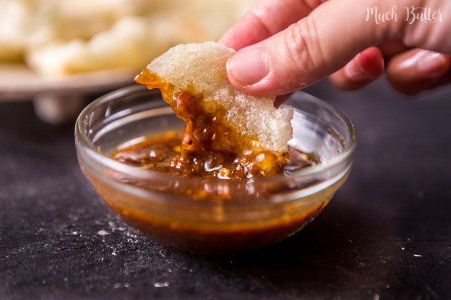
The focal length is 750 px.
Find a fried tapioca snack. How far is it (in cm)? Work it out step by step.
Location: (219, 115)
Edges: (162, 55), (273, 174)
Apparent span = sqrt((273 - 162)**2 + (174 - 55)**2) = 163 px
Real span ~ 5.5 cm
Depth = focal length * real span / apparent span = 750 * 5.5 / 163 = 25.3 cm
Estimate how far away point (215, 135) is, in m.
0.26
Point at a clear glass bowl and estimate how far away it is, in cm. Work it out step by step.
Location: (219, 199)
Edges: (79, 163), (337, 187)
Apparent span = sqrt((337 - 79)**2 + (187 - 163)**2) = 259 px
Real span ~ 8.1 cm
Depth = focal length * real span / apparent span = 750 * 8.1 / 259 = 23.5 cm
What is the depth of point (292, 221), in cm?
23.8
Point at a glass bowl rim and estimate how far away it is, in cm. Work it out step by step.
Location: (161, 175)
Edges: (76, 137), (353, 151)
Apparent span = sqrt((353 - 76)**2 + (151 - 137)**2) = 277 px
Real span ~ 8.8 cm
Depth = focal length * real span / apparent span = 750 * 8.8 / 277 = 23.8 cm
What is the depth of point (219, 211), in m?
0.23
